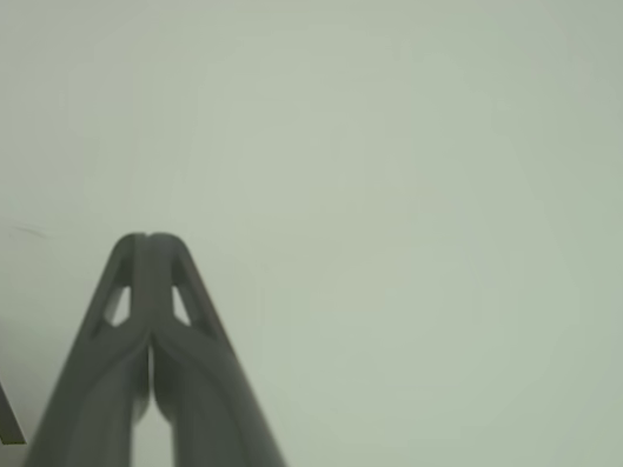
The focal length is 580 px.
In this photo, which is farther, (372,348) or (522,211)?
(372,348)

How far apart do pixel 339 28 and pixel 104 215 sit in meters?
0.388

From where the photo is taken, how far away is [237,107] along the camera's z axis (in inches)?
27.42

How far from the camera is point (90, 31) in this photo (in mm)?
609

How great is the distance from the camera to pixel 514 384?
1.032m

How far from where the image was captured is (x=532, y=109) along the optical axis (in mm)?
758

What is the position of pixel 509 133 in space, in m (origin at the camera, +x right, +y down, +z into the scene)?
(0.235, -0.125, 0.773)

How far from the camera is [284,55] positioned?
0.668 m

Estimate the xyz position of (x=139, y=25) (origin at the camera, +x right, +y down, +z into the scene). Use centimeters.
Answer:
(-19.0, -23.8, 61.7)

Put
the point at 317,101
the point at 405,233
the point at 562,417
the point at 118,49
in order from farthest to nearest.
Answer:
the point at 562,417
the point at 405,233
the point at 317,101
the point at 118,49

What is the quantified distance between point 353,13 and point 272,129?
166 millimetres

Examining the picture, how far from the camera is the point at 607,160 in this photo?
0.814 metres

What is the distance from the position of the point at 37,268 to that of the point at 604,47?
0.773 meters

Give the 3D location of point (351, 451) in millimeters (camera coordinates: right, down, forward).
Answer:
(62, 377, 1097)

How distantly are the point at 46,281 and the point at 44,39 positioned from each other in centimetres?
37.3

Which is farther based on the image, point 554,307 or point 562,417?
point 562,417

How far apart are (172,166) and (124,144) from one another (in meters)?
0.070

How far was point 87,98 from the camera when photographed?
0.656m

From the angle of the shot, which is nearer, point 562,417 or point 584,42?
point 584,42

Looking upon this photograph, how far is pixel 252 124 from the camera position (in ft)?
2.334

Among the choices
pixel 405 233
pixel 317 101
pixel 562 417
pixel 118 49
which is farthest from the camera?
pixel 562 417

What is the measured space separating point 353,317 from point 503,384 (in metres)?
0.280

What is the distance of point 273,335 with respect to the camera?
920 mm
